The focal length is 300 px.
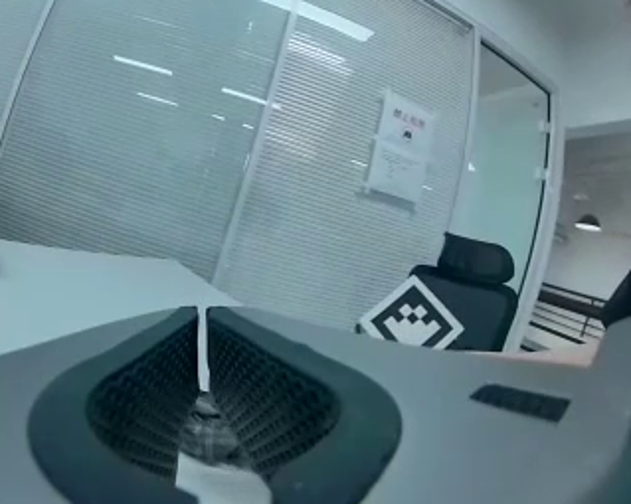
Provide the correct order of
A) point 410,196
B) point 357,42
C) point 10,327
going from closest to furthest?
point 10,327, point 357,42, point 410,196

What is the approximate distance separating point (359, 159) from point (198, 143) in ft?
2.271

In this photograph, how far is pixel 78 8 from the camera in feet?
2.167

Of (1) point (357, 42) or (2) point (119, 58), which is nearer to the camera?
(2) point (119, 58)

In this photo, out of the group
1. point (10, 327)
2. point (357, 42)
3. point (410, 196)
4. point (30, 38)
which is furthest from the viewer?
point (410, 196)

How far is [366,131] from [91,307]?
1231 mm

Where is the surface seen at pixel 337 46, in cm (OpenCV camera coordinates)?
(15.6, -87.4, 115.7)

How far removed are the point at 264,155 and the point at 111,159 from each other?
61.1cm

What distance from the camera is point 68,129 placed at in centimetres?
79.4

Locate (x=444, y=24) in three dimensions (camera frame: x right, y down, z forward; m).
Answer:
(0.797, -1.131, 1.379)

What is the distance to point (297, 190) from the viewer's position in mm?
1229

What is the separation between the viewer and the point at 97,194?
2.989 feet

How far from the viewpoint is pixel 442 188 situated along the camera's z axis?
1.535 meters

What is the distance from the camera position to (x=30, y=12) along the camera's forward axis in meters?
0.564

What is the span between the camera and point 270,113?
110.7 centimetres

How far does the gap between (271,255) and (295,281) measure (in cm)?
15.8

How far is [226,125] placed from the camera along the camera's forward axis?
1050mm

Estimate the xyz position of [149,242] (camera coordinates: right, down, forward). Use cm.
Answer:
(-62.5, -1.3, 104.0)

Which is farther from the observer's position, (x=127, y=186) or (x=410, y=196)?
(x=410, y=196)

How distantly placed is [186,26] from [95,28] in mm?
391

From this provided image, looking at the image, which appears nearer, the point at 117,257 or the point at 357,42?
the point at 117,257

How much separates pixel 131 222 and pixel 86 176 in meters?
0.260

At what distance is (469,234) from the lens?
5.673 feet
